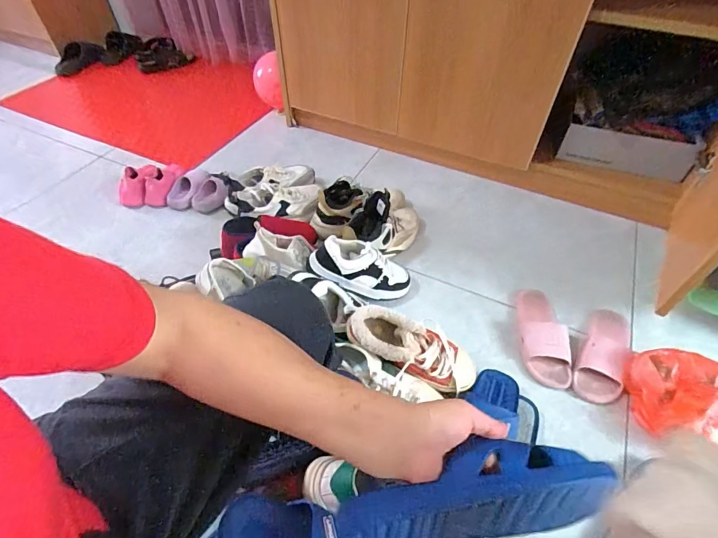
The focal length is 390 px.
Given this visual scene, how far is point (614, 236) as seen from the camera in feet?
3.633

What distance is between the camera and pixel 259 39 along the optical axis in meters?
2.280

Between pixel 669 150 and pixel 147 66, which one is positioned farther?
pixel 147 66

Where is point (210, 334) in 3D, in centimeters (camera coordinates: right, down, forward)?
(-10.9, 4.8, 28.9)

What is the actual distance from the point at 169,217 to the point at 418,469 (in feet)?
3.535

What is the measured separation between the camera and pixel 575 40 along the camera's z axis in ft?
2.962

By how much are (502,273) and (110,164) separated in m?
1.317

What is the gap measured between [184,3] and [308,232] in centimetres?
208.5

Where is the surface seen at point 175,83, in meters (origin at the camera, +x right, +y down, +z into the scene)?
(-0.859, -0.867, 1.840)

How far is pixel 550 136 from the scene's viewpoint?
1.106m

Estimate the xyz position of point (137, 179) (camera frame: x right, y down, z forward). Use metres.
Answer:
(-0.648, -0.263, 1.152)

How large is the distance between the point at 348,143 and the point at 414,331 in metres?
0.966

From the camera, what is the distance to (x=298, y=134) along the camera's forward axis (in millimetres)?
1484

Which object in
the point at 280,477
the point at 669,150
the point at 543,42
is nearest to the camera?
the point at 280,477

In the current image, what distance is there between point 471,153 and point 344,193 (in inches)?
17.85

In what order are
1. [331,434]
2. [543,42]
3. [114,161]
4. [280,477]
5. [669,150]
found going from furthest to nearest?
1. [114,161]
2. [669,150]
3. [543,42]
4. [280,477]
5. [331,434]

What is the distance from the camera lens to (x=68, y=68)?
6.092ft

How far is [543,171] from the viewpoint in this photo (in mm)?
1166

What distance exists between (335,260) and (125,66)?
1.709m

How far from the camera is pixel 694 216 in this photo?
92.7 cm

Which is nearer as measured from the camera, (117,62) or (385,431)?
(385,431)

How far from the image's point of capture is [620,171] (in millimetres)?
1115

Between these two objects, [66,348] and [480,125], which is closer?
[66,348]
